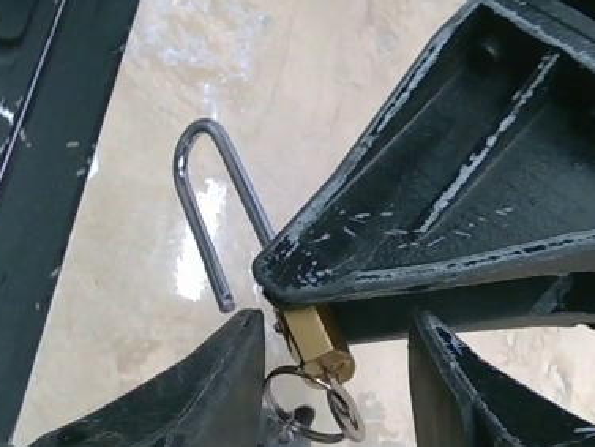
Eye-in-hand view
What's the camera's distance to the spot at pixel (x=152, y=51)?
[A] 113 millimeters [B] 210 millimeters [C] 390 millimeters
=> [C]
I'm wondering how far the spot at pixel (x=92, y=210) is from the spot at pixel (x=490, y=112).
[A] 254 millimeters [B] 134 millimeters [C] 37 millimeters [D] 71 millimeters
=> [A]
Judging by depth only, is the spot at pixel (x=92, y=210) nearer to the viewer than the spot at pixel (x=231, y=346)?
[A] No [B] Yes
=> [A]
